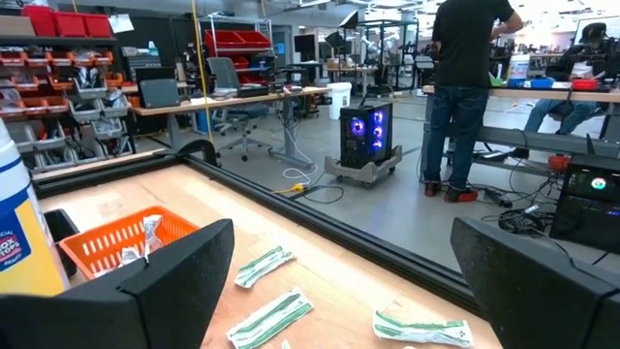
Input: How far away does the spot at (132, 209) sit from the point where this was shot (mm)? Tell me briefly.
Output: The spot at (132, 209) sits 535 millimeters from the camera.
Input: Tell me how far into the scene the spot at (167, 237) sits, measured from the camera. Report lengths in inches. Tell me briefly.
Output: From the viewpoint of this photo, the spot at (167, 237) is 15.6 inches away.
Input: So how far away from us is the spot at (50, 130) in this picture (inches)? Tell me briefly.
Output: From the lens, the spot at (50, 130) is about 70.1 inches away.
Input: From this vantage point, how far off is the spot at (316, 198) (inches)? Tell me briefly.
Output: The spot at (316, 198) lies at roughly 85.4 inches from the camera.
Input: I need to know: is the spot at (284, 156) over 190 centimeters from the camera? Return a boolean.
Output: true
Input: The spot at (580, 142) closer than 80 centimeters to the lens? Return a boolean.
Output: false
